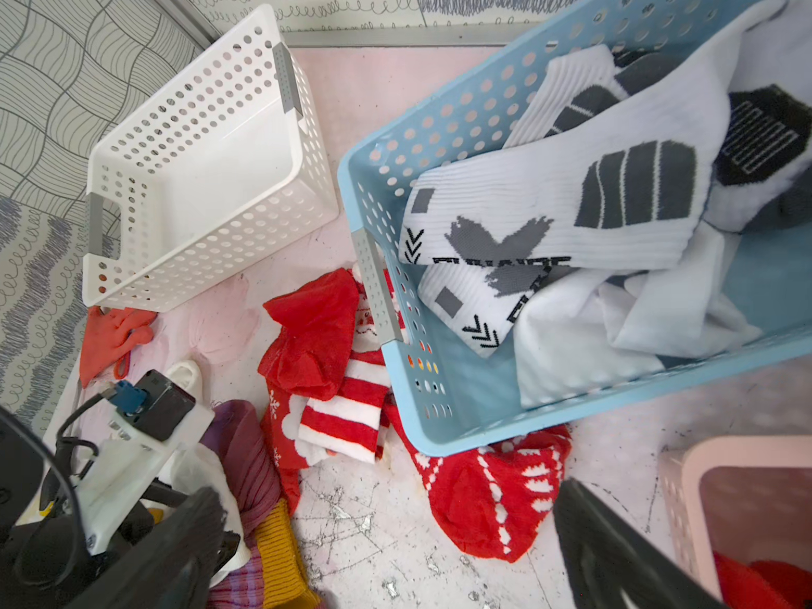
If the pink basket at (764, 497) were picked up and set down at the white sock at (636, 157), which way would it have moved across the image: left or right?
left

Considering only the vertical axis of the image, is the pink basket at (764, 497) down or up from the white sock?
down

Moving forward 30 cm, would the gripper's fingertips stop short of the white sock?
no

